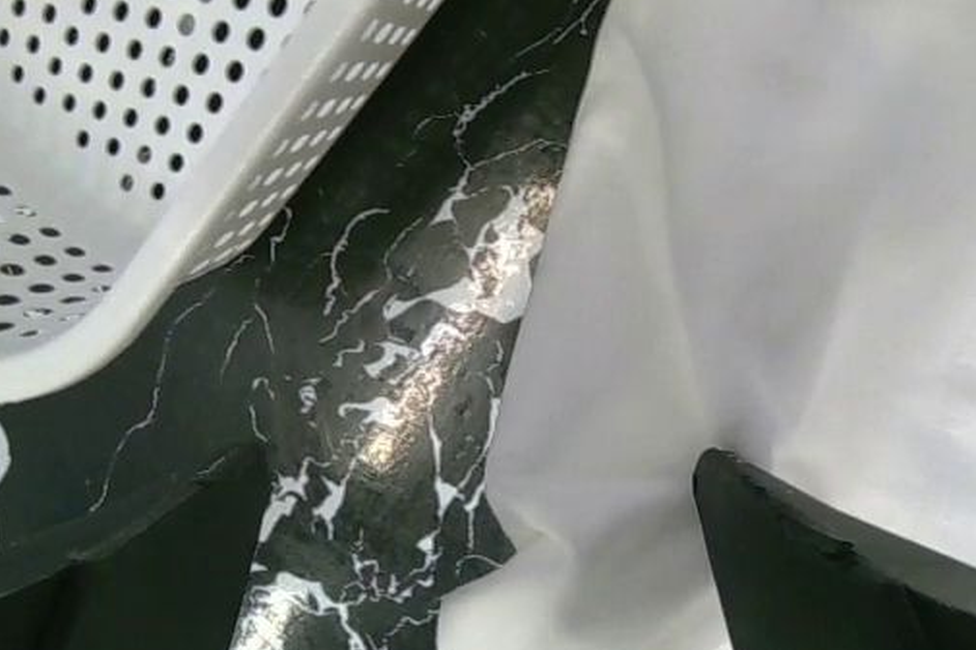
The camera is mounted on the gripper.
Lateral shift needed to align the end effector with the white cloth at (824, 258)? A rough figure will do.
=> Right 78 mm
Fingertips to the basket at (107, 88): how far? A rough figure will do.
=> Approximately 191 mm
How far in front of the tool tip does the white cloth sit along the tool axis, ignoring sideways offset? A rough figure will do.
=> Approximately 51 mm
